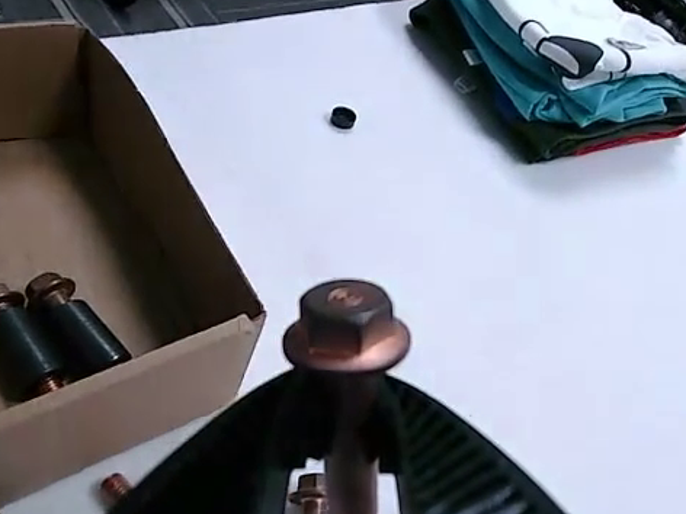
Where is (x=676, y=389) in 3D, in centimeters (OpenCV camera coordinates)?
(17.8, 7.1, 34.1)

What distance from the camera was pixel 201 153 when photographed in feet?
1.22

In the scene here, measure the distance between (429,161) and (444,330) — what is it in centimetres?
12.7

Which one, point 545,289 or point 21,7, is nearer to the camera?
point 545,289

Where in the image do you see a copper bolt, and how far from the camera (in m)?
(345, 328), 0.103 m

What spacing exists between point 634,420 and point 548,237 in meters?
0.12

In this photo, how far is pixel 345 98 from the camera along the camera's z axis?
1.424ft

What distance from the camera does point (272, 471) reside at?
0.10 m

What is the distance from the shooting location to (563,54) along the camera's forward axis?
403 mm

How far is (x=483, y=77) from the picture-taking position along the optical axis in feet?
1.51

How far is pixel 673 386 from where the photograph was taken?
1.123 feet

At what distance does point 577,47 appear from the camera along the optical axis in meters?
0.40

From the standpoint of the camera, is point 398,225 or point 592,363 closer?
point 592,363

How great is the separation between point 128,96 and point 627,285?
291 mm

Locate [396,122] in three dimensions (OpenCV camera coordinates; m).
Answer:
(0.035, -0.088, 0.430)

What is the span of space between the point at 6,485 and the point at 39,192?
0.494 ft

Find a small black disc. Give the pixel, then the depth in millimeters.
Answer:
[342,118], 411 millimeters

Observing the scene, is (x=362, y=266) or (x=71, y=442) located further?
(x=362, y=266)

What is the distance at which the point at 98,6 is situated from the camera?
147.9cm
